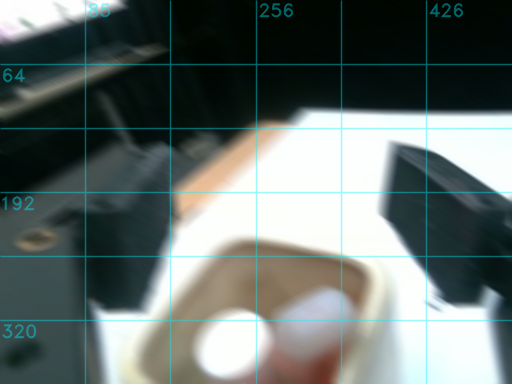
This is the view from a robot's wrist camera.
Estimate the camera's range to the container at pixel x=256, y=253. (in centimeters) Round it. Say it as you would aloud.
Sixteen centimetres.

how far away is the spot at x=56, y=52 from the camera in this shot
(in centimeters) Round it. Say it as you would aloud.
One hundred fifty-nine centimetres.

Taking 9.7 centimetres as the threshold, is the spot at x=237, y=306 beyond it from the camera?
Yes.

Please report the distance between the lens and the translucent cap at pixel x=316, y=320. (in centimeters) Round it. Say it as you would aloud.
Ten centimetres.

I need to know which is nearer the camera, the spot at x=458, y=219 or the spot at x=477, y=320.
The spot at x=458, y=219.

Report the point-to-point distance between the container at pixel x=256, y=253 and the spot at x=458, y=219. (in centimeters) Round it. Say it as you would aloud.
Ten centimetres.

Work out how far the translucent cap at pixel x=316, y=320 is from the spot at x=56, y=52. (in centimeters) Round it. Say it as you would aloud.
One hundred eighty-eight centimetres.

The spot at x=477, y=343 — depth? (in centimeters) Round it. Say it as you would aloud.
Twenty centimetres.

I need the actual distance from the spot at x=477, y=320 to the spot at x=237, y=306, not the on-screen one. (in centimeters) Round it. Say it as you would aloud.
Fifteen centimetres.

